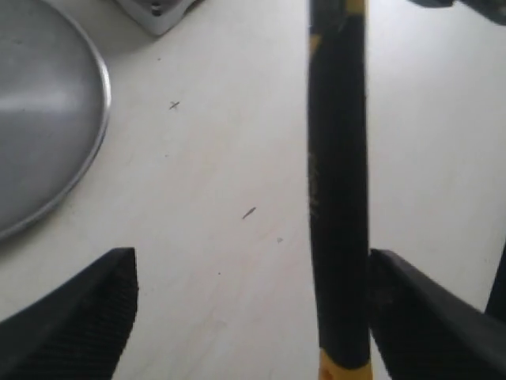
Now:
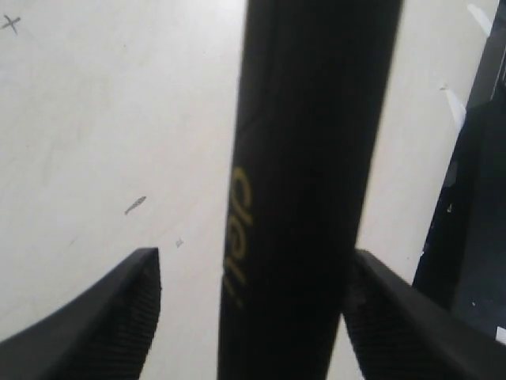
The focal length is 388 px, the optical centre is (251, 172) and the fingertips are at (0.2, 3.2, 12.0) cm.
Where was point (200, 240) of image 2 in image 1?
[294, 238]
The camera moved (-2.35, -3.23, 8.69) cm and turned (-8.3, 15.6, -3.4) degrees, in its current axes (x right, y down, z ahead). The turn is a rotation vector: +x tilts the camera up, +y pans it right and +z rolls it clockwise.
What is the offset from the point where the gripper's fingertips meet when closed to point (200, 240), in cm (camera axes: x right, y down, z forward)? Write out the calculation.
In image 1: (294, 238)
Lens distortion: small
With the camera's turn undone = (294, 238) rotated by (8.3, -15.6, 3.4) degrees = (185, 180)
Parallax in y = 180 - 240 = -60 px
Pixels from centre = 180 - 172 = 8 px
Depth = (focal length * move down - pixels from centre * move ahead) / parallax = (388 * (-3.23) - 8 * 8.69) / (-60) = (-1253.24 - 69.52) / (-60) = -1322.76 / (-60) = 22.0 cm
Right of the camera = (x - centre x) * depth / focal length = (200 - 251) * 22.0 / 388 = -2.9 cm
Down from the camera = (y - centre y) * depth / focal length = (240 - 172) * 22.0 / 388 = 3.9 cm
From the fingertips = (right, down, depth) - fingertips = (-2.9, 3.9, 22.0) - (0.2, 3.2, 12.0) = (-3.1, 0.7, 10.0) cm
Between the fingers? no
